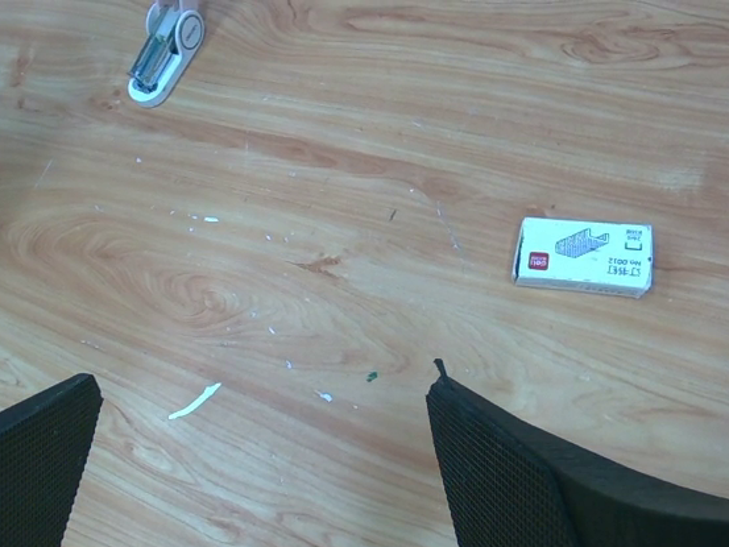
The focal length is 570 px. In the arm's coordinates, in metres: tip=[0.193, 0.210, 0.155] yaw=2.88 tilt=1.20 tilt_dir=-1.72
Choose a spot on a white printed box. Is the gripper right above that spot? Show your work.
White printed box: at (585, 255)
Going straight down, the gripper lands at: (353, 438)
Offset right in the image ≈ 0.113 m
Offset up in the image ≈ 0.077 m
Image right, in the arm's axes = (cos(yaw), sin(yaw)) = (cos(2.88), sin(2.88)) = (-0.966, 0.259)
Image up, in the arm's axes = (-sin(yaw), cos(yaw)) = (-0.259, -0.966)
Move = offset right · image right + offset up · image up = 0.113 · (-0.966, 0.259) + 0.077 · (-0.259, -0.966) = (-0.129, -0.045) m
Target = tip + move = (0.193, 0.210) + (-0.129, -0.045) = (0.064, 0.165) m
Length of the move = √((-0.129)² + (-0.045)²) = 0.137 m
Lined up (within 0.02 m)? 0.137 ≥ 0.02, so no
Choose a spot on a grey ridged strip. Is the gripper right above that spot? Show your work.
Grey ridged strip: at (156, 56)
Going straight down, the gripper lands at: (353, 438)
Offset right in the image ≈ -0.112 m
Offset up in the image ≈ 0.238 m
Image right, in the arm's axes = (cos(yaw), sin(yaw)) = (cos(2.88), sin(2.88)) = (-0.966, 0.259)
Image up, in the arm's axes = (-sin(yaw), cos(yaw)) = (-0.259, -0.966)
Move = offset right · image right + offset up · image up = -0.112 · (-0.966, 0.259) + 0.238 · (-0.259, -0.966) = (0.047, -0.259) m
Target = tip + move = (0.193, 0.210) + (0.047, -0.259) = (0.240, -0.049) m
Length of the move = √(0.047² + (-0.259)²) = 0.263 m
Lined up (within 0.02 m)? 0.263 ≥ 0.02, so no
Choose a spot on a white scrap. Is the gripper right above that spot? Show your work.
White scrap: at (197, 403)
Going straight down, the gripper lands at: (353, 438)
Offset right in the image ≈ -0.084 m
Offset up in the image ≈ 0.020 m
Image right, in the arm's axes = (cos(yaw), sin(yaw)) = (cos(2.88), sin(2.88)) = (-0.966, 0.259)
Image up, in the arm's axes = (-sin(yaw), cos(yaw)) = (-0.259, -0.966)
Move = offset right · image right + offset up · image up = -0.084 · (-0.966, 0.259) + 0.020 · (-0.259, -0.966) = (0.076, -0.041) m
Target = tip + move = (0.193, 0.210) + (0.076, -0.041) = (0.269, 0.169) m
Length of the move = √(0.076² + (-0.041)²) = 0.086 m
Lined up (within 0.02 m)? 0.086 ≥ 0.02, so no
